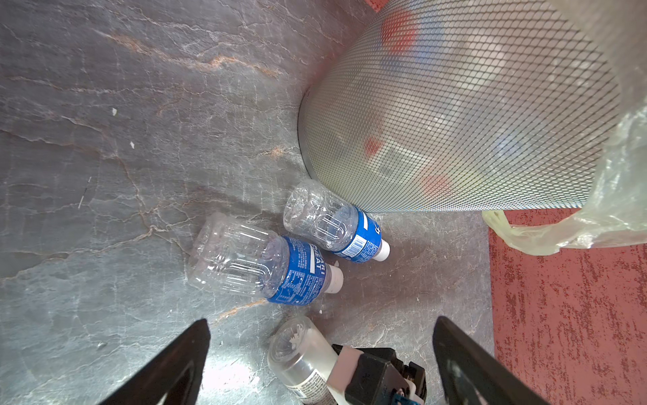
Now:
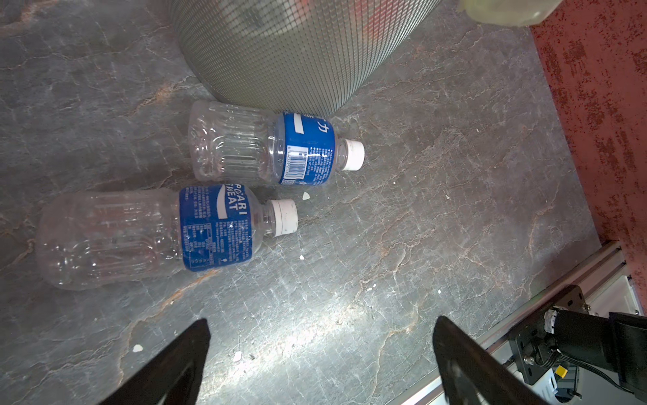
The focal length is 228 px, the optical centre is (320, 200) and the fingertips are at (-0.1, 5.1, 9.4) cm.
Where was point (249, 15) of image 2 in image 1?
[385, 169]
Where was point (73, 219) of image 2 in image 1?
[231, 238]
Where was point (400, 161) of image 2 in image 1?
[397, 261]
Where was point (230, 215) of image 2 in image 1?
[316, 272]
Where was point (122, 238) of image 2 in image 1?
[253, 264]
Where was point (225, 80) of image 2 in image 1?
[331, 172]
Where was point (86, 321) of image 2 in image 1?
[164, 309]
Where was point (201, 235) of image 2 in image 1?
[297, 279]
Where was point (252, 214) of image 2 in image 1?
[325, 275]
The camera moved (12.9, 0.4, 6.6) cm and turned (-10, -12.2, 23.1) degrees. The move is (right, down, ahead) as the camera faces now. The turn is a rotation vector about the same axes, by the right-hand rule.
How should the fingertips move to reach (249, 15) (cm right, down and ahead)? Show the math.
In image 1: (385, 169)
Lens distortion: small
Corrected for the turn = (385, 169) rotated by (10, 12.2, -23.1) degrees = (416, 86)
Disparity in x = 416 - 249 = 167 px
Pixels from centre = 416 - 320 = 96 px
Depth = (focal length * move right - pixels from centre * move ahead) / disparity = (228 * 12.9 - 96 * 6.6) / 167 = (2941.2 - 633.6) / 167 = 2307.6 / 167 = 13.8 cm
Right of the camera ~ -4.4 cm
Down from the camera ~ -10.6 cm
From the fingertips = (right, down, depth) - fingertips = (-4.4, -10.6, 13.8) - (-0.1, 5.1, 9.4) = (-4.3, -15.7, 4.4) cm
Would the fingertips close on that exact spot? no
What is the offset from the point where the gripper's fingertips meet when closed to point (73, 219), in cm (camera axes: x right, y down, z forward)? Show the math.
In image 1: (231, 238)
Lens distortion: small
Corrected for the turn = (231, 238) rotated by (10, 12.2, -23.1) degrees = (296, 218)
Disparity in x = 296 - 73 = 223 px
Pixels from centre = 296 - 320 = -24 px
Depth = (focal length * move right - pixels from centre * move ahead) / disparity = (228 * 12.9 - (-24) * 6.6) / 223 = (2941.2 - (-158.4)) / 223 = 3099.6 / 223 = 13.9 cm
Right of the camera ~ -15.2 cm
Down from the camera ~ 1.1 cm
From the fingertips = (right, down, depth) - fingertips = (-15.2, 1.1, 13.9) - (-0.1, 5.1, 9.4) = (-15.1, -4.0, 4.5) cm
Would the fingertips close on that exact spot? no
